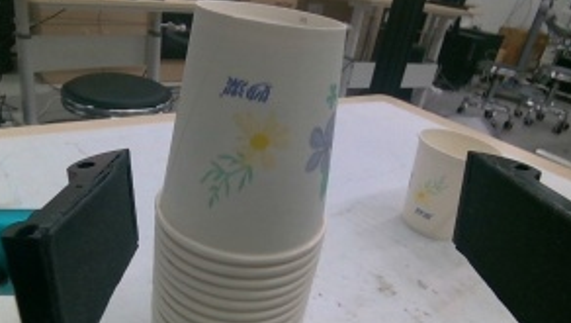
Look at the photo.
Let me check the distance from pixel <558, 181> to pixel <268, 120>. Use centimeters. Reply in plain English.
The distance separating pixel <558, 181> and pixel <268, 120> is roughly 56.3 centimeters.
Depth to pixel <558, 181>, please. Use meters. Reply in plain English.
From where the picture was taken, pixel <558, 181> is about 0.569 meters away.
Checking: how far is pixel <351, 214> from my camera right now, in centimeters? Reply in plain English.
The distance between the lens and pixel <351, 214> is 39.2 centimeters.
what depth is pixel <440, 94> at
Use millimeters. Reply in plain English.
The estimated depth of pixel <440, 94> from the camera is 3651 millimeters.
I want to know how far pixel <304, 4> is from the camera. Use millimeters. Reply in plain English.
From the lens, pixel <304, 4> is about 2583 millimeters away.
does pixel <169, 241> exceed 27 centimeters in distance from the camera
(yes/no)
No
